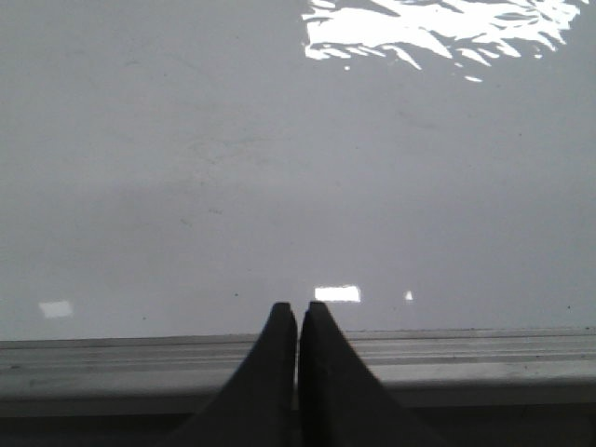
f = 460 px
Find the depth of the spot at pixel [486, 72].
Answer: About 0.207m.
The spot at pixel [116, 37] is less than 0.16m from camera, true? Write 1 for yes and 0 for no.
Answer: 0
